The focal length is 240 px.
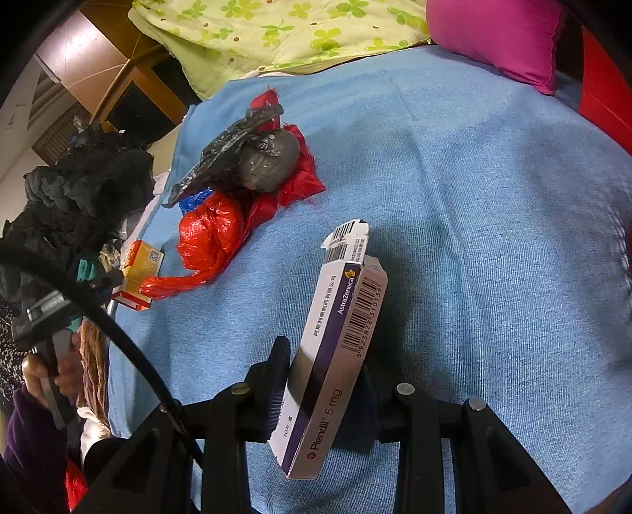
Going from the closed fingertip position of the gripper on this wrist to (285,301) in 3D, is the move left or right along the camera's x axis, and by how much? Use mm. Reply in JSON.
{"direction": "left", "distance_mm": 22}

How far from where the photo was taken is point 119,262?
1.362 ft

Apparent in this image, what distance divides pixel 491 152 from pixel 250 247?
0.21 m

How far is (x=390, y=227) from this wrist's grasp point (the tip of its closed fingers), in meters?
0.08

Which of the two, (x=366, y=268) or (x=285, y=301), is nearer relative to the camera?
(x=366, y=268)

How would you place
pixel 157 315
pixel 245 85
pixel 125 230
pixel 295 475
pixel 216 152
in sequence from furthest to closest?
pixel 125 230 → pixel 245 85 → pixel 157 315 → pixel 216 152 → pixel 295 475

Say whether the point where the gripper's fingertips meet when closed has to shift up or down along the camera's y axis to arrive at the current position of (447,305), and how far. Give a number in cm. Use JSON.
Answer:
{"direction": "up", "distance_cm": 2.2}

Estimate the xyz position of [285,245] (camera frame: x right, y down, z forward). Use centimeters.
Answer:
(-2.5, -2.3, 17.5)

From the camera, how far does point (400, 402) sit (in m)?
0.07

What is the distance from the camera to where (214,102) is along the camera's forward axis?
16.35 inches

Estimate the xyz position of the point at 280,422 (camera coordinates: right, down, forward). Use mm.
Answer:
(-18, 69, 97)

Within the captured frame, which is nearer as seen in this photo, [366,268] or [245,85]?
[366,268]

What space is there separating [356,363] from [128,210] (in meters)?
0.68

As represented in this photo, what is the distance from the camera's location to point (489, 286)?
9.8 cm

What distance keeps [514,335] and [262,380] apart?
11.5cm

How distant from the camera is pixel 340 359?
0.09m

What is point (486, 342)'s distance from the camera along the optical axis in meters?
0.09

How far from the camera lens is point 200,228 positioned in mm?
182

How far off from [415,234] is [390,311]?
0.156 feet

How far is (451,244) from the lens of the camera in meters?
0.12

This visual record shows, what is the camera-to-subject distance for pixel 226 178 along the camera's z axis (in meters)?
0.15

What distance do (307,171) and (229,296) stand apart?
114 millimetres

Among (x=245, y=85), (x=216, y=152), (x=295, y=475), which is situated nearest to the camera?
(x=295, y=475)

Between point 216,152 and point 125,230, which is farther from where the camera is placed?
point 125,230

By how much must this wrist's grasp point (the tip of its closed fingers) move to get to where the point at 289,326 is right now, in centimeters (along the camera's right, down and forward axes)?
(-1.9, -0.6, 1.4)

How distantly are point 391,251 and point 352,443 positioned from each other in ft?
0.35

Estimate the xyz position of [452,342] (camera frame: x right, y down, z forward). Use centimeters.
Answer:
(6.3, 3.1, 9.8)
